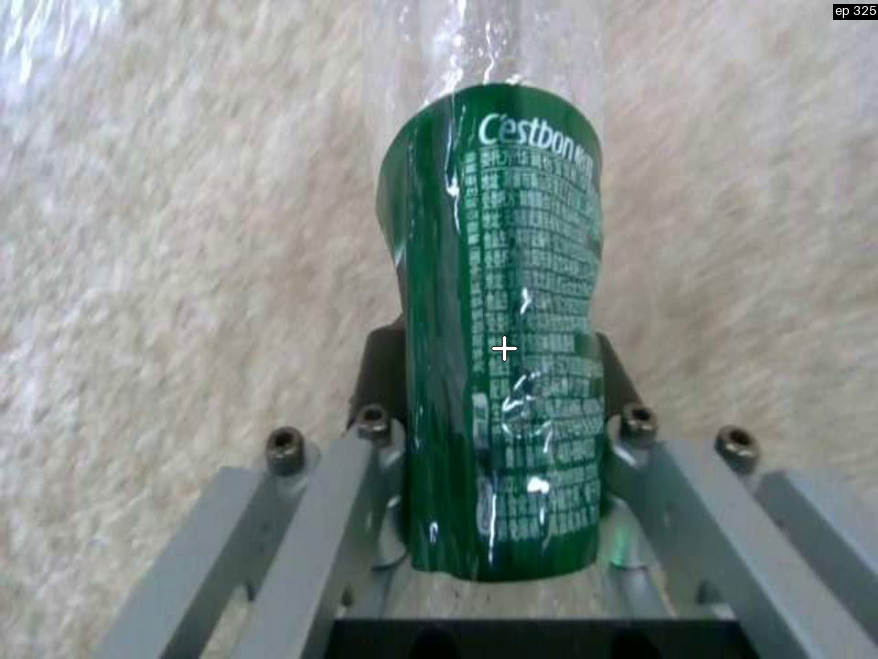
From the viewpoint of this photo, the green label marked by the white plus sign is 3 in away.
